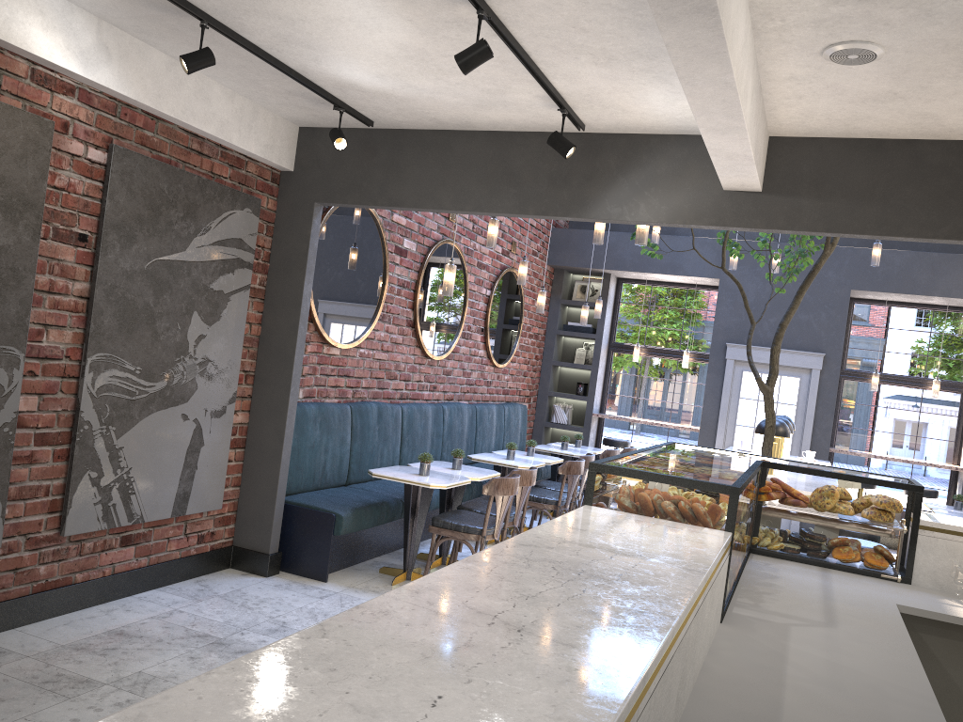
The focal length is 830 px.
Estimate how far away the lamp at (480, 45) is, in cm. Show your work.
Opposite edges: (484, 15), (457, 64)
Real size ≈ 22.2 cm
Size in pixels = √((484 - 457)² + (64 - 15)²) = 56 px
Distance from the camera = focal length × real size / size in pixels = 830 × 22.2 / 56 = 329.0 cm
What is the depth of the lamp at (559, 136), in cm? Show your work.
Opposite edges: (566, 113), (548, 145)
Real size ≈ 19.0 cm
Size in pixels = √((566 - 548)² + (145 - 113)²) = 37 px
Distance from the camera = focal length × real size / size in pixels = 830 × 19.0 / 37 = 426.2 cm
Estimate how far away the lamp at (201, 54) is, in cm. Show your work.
Opposite edges: (201, 22), (211, 66)
Real size ≈ 20.8 cm
Size in pixels = √((211 - 201)² + (66 - 22)²) = 45 px
Distance from the camera = focal length × real size / size in pixels = 830 × 20.8 / 45 = 383.6 cm
